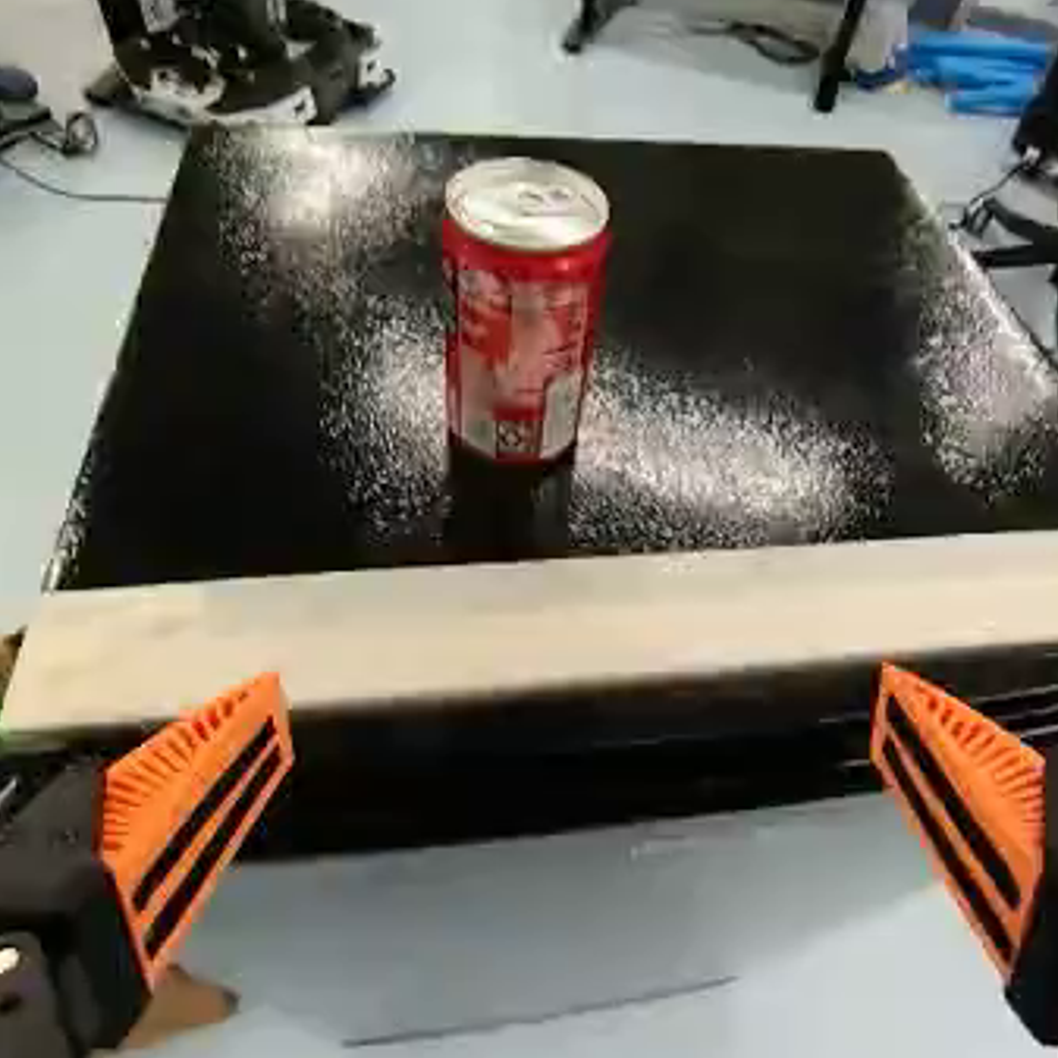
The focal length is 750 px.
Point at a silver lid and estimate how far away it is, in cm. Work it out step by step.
Location: (513, 199)
Opposite edges: (446, 193), (608, 216)
Size in pixels = sqrt((608 - 446)^2 + (216 - 193)^2) = 164 px
Actual size: about 5.6 cm
Depth = focal length * actual size / size in pixels = 750 * 5.6 / 164 = 25.6 cm
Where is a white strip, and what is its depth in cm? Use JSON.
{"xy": [372, 638], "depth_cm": 25.8}
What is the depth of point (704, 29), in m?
2.799
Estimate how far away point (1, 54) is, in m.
2.135
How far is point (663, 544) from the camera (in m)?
0.300
